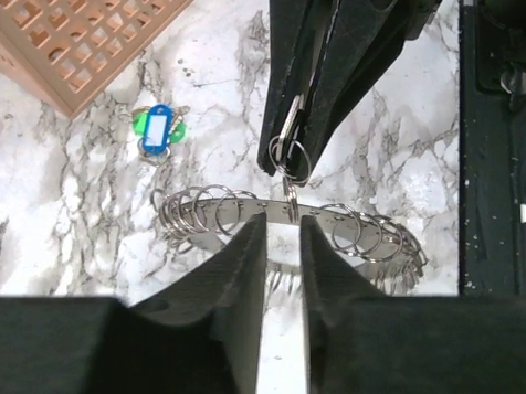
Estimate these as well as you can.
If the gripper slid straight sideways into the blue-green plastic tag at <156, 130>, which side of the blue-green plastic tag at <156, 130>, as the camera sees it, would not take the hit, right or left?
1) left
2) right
1)

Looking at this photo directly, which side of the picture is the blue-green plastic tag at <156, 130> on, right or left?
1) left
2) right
1)

